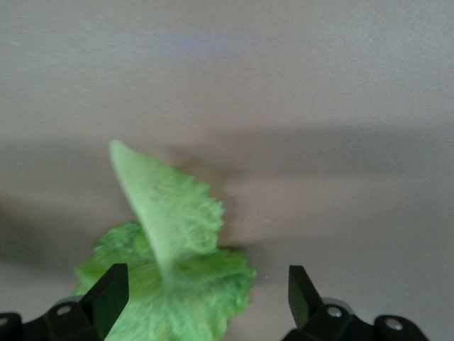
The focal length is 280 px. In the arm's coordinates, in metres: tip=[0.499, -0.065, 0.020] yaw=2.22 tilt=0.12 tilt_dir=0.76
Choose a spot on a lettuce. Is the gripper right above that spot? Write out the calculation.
Lettuce: at (189, 284)
Spot straight below the gripper: (210, 271)
Error right in the image ≈ -0.013 m
Error up in the image ≈ -0.007 m
Image right, in the arm's axes = (cos(yaw), sin(yaw)) = (cos(2.22), sin(2.22)) = (-0.605, 0.797)
Image up, in the arm's axes = (-sin(yaw), cos(yaw)) = (-0.797, -0.605)
Move = error right × image right + error up × image up = -0.013 × (-0.605, 0.797) + (-0.007) × (-0.797, -0.605) = (0.013, -0.006) m
Goal = tip + move = (0.499, -0.065) + (0.013, -0.006) = (0.512, -0.071) m
Length of the move = √(0.013² + (-0.006)²) = 0.014 m
Lined up (within 0.02 m)? 0.014 < 0.02, so yes
